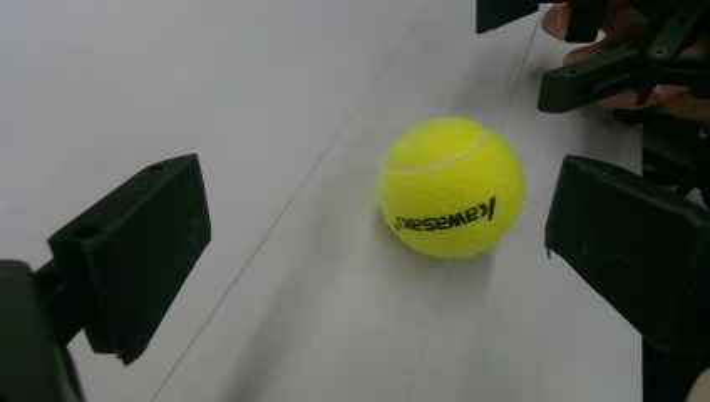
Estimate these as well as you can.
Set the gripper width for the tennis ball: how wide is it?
About 0.063 meters across.

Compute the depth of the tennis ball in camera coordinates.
Approximately 0.146 meters.

